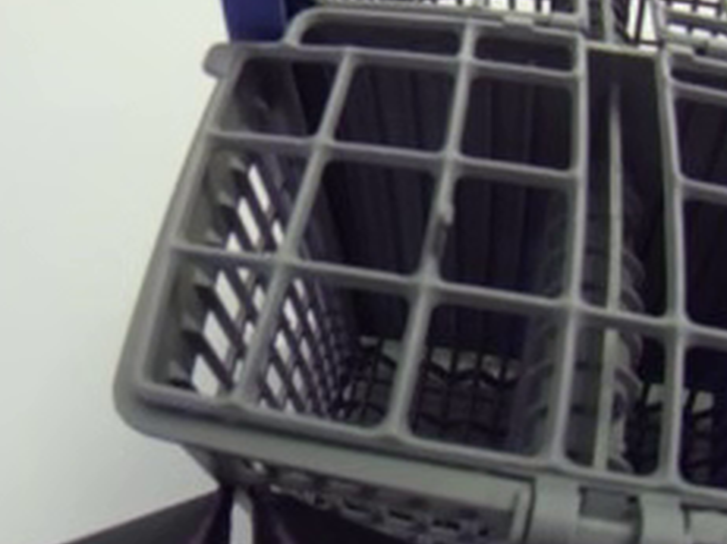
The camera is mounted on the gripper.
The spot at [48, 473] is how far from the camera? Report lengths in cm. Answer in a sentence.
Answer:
The distance between the camera and the spot at [48, 473] comes out to 20.0 cm.
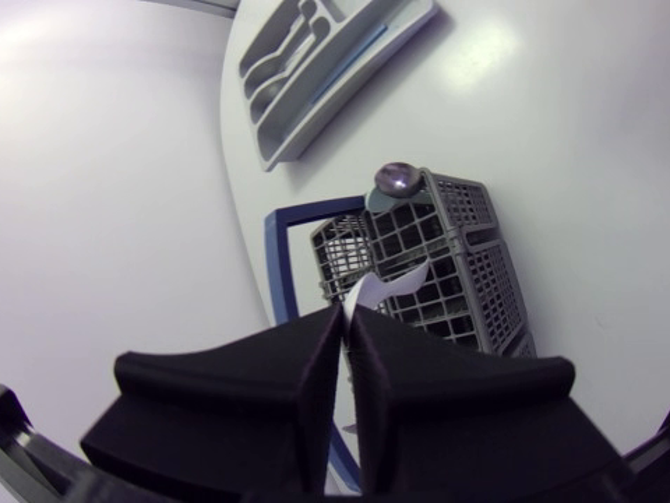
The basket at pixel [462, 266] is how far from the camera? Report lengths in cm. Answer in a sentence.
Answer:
The distance between the camera and the basket at pixel [462, 266] comes out to 20.0 cm.
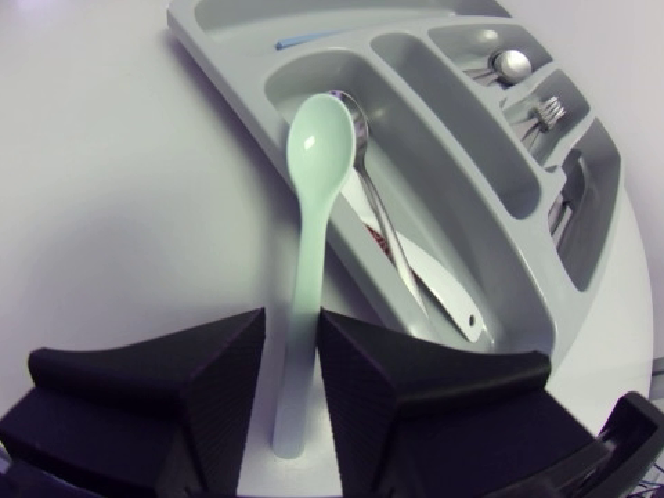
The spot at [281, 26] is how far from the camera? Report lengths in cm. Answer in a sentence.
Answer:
The distance between the camera and the spot at [281, 26] comes out to 17.9 cm.
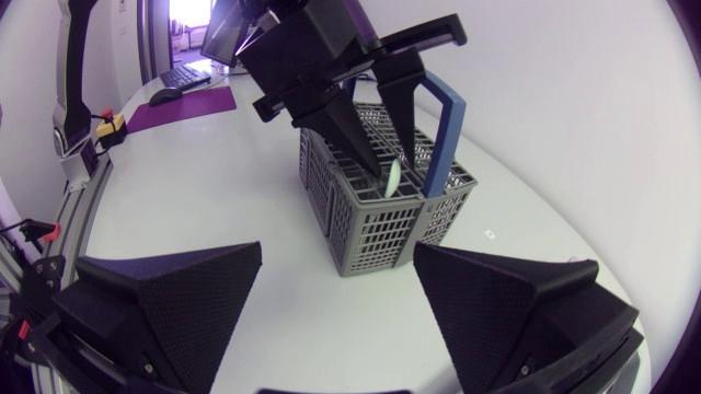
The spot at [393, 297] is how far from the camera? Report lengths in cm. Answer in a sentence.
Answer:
The distance between the camera and the spot at [393, 297] comes out to 25.6 cm.
